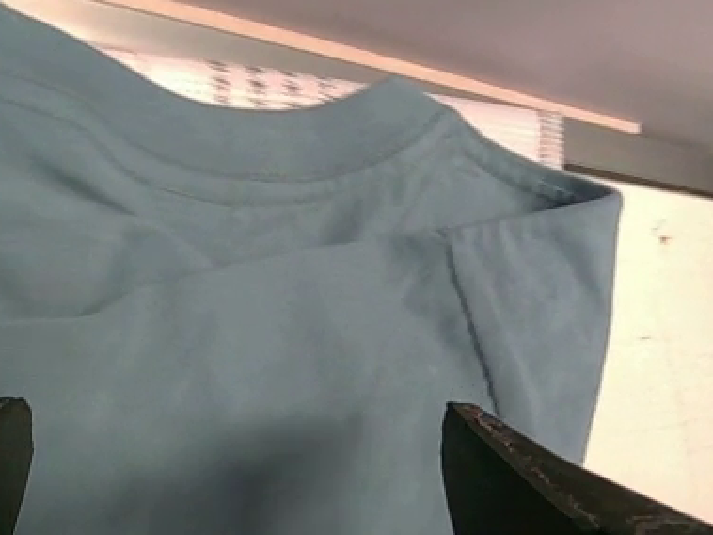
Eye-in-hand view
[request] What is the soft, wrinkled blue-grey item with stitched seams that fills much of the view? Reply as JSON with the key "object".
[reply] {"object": "piece of clothing"}
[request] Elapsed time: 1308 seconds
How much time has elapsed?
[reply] 1308 seconds
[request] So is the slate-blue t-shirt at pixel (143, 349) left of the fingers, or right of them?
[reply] left
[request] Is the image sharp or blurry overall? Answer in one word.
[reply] Blurry
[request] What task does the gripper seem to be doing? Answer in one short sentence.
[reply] It seems to be handling or folding a garment.
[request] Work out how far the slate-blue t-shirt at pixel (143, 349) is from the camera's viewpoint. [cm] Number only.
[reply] 18.0
